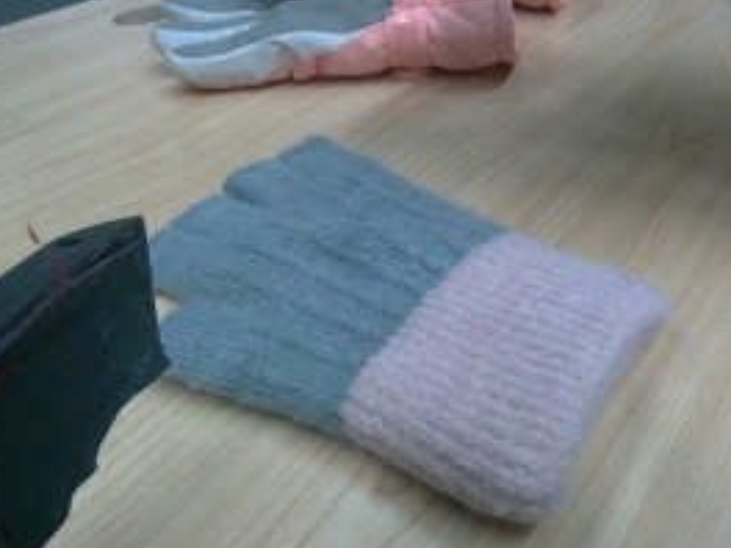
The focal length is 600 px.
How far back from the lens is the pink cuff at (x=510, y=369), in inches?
That's 5.5 in.

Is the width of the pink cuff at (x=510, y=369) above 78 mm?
No.

